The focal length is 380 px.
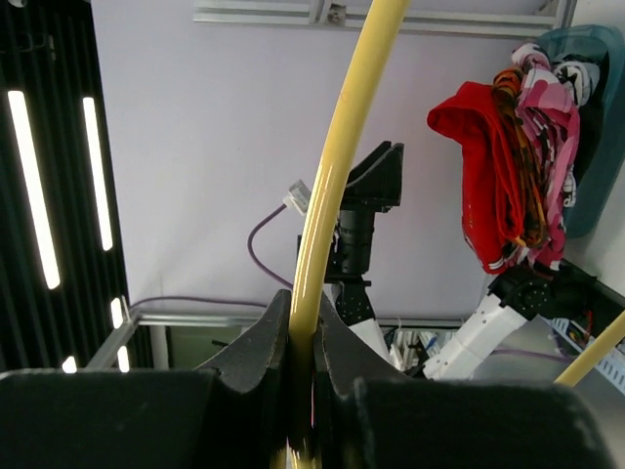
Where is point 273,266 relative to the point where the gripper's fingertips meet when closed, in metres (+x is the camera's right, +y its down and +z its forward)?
(-0.092, 0.051, 0.807)

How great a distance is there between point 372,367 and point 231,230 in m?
0.868

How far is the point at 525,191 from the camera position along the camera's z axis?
57.2cm

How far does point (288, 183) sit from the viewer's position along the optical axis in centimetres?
87.2

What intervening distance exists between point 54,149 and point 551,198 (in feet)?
8.580

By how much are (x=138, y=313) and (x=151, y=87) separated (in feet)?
1.771

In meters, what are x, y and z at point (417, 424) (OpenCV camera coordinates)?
(0.009, 0.016, 0.032)

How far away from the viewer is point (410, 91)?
805mm

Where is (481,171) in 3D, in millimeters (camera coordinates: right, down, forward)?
(262, -102, 588)

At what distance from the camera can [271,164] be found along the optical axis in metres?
0.858

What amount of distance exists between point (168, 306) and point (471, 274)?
0.784 m

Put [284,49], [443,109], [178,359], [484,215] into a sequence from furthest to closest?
[178,359], [284,49], [484,215], [443,109]

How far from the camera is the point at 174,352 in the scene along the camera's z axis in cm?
382.2

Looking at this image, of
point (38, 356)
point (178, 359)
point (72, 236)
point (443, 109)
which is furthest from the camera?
point (178, 359)

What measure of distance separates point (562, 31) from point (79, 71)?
2815mm

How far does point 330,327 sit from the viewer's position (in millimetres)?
97

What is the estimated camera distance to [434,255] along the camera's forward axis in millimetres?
956

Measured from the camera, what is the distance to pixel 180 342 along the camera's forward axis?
3.788 m

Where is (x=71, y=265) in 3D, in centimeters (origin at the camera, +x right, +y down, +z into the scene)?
(-157.1, 17.9, 247.5)

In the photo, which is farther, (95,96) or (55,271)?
(95,96)

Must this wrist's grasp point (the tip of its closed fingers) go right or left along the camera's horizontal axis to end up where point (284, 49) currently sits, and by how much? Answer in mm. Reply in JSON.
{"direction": "left", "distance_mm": 52}

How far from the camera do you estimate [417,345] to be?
146.3 cm

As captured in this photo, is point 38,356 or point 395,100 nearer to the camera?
point 395,100

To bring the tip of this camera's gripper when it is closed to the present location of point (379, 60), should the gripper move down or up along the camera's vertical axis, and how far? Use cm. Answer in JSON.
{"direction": "up", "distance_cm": 5.5}

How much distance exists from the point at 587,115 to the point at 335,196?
601 mm

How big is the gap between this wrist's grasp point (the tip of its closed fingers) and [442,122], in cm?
48.8
